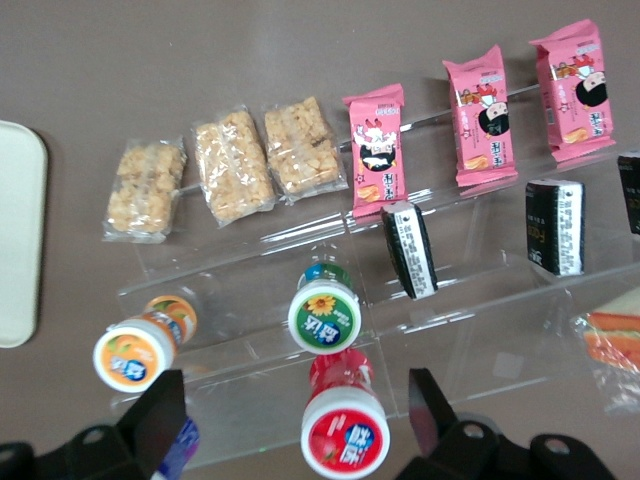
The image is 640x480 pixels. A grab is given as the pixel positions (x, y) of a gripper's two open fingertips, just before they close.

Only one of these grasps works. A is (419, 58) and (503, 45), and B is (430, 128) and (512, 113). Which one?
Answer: B

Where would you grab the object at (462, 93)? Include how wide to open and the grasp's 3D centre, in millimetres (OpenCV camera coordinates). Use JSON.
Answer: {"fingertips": [[433, 142], [511, 112]], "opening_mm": 83, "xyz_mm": [150, -115, 390]}

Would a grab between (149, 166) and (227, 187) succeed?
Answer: No

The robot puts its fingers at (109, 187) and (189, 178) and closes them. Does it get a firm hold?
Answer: Yes

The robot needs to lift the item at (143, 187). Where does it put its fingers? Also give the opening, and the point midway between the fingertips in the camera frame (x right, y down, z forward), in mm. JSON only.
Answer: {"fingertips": [[107, 191], [188, 208]], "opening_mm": 89, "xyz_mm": [-189, -43, 411]}

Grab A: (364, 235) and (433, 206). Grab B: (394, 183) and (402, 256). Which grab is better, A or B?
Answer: A

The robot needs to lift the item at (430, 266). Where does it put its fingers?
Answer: [[377, 256], [435, 238]]

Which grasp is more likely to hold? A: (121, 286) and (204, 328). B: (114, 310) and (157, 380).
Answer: B

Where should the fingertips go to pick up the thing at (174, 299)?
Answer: [[113, 308], [173, 370]]

